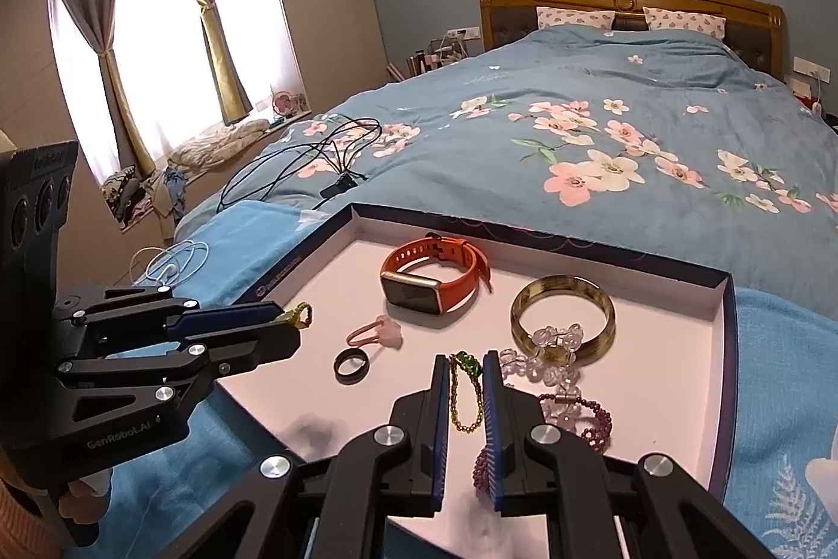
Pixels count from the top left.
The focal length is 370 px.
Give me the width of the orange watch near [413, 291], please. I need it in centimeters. Close to 7.0 centimeters.
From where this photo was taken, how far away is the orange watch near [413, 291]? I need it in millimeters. About 225 millimeters.
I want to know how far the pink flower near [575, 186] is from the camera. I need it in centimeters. Close to 43.4 centimeters.
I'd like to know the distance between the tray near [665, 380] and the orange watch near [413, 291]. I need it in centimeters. I'd say 15.6 centimeters.
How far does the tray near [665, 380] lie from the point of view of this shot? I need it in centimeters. The camera is 16.8 centimeters from the tray near [665, 380].
